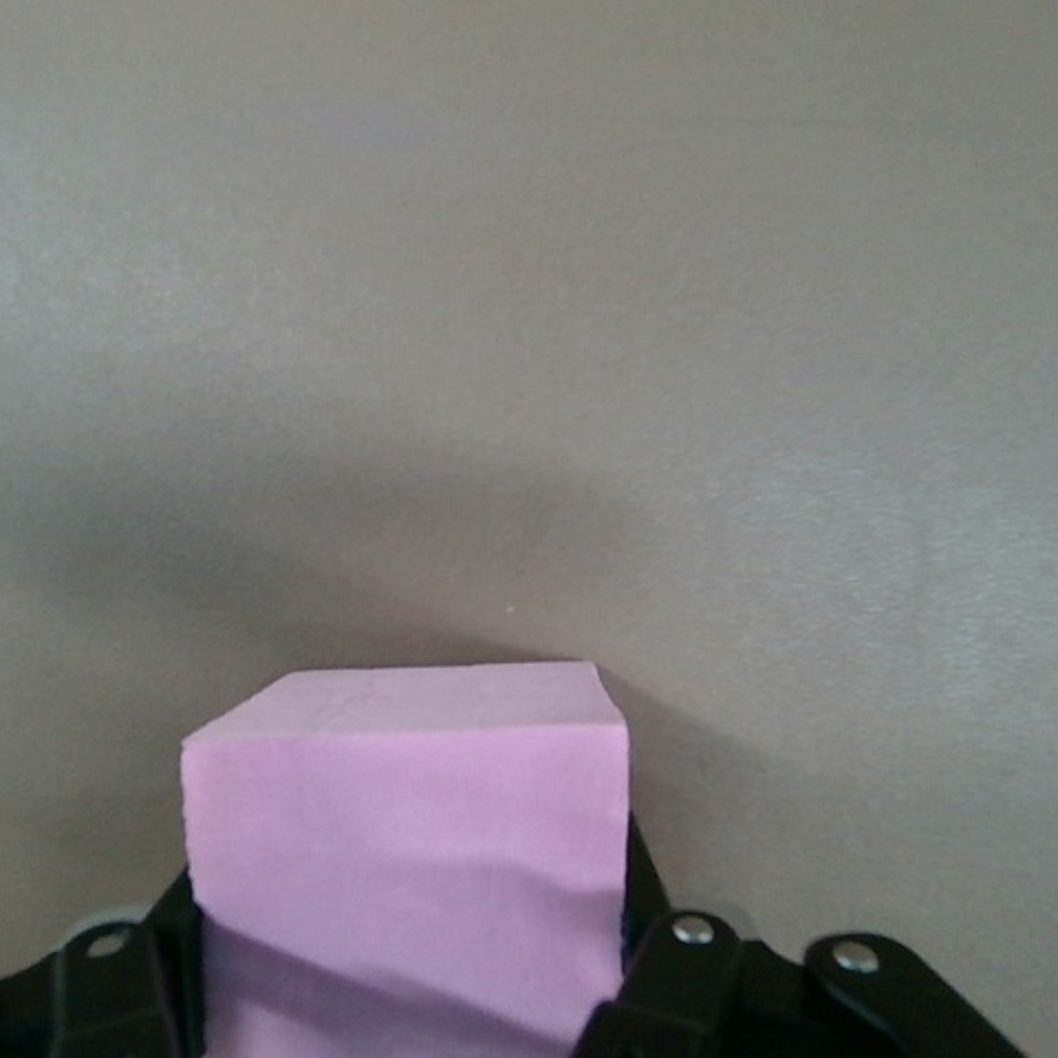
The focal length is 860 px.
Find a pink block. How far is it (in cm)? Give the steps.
Position in the image: (408, 832)
Edges: (190, 860), (624, 860)
Span in the image = 624 - 190 = 434 px
True span: about 6.2 cm
Depth = focal length * true span / span in the image = 860 * 6.2 / 434 = 12.3 cm
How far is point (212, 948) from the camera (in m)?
0.12
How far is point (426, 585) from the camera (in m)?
0.18
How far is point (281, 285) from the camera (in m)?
0.18
